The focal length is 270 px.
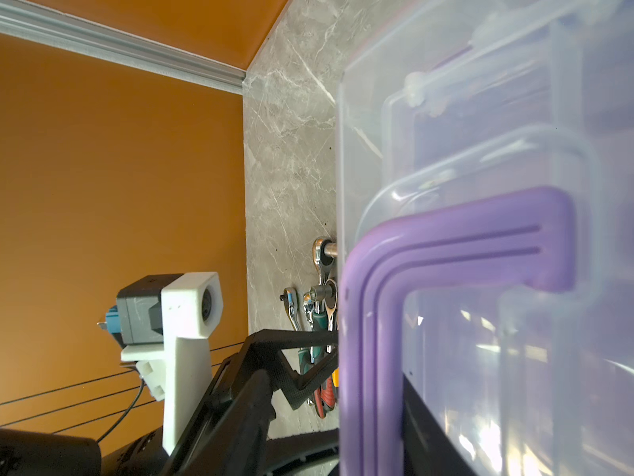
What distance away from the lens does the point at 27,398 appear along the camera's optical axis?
501mm

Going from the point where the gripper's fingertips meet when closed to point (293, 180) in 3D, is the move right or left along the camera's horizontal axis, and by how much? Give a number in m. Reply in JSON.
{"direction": "left", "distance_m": 0.038}

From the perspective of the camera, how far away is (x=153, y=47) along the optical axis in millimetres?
571

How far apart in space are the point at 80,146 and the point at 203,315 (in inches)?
23.00

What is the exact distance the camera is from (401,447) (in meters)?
0.074

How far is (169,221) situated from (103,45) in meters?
0.345

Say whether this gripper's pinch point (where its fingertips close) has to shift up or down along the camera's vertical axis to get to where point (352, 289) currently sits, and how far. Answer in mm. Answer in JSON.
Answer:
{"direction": "up", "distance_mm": 35}

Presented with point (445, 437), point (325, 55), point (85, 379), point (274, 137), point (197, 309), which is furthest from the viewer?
point (85, 379)

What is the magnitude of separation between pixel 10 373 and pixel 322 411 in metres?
0.558

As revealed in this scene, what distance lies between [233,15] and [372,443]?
631 millimetres

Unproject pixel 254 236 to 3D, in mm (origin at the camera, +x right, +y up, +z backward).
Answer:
(-136, 4, -592)

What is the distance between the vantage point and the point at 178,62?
0.599 metres

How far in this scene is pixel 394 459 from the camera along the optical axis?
7.4cm

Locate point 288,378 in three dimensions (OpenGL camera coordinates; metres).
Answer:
(-0.023, -0.107, -0.222)

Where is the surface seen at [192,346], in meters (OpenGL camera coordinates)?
(-0.074, -0.061, -0.165)

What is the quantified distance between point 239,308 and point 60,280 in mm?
333

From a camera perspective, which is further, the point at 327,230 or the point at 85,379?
the point at 85,379

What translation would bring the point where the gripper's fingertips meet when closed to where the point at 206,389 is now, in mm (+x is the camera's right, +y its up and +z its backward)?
(-77, -48, -90)

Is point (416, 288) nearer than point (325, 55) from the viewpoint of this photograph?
Yes

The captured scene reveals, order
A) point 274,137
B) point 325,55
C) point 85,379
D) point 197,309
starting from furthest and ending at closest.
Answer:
point 85,379 > point 274,137 > point 325,55 > point 197,309

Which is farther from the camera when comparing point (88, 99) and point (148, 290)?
point (88, 99)

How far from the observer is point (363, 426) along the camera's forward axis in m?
0.074

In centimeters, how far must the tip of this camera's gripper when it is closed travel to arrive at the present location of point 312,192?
29.6

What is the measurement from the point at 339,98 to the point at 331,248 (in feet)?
0.535

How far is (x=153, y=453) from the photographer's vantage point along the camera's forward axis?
170mm

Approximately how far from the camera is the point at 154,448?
0.173 metres

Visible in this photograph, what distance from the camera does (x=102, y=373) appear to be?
54.5 centimetres
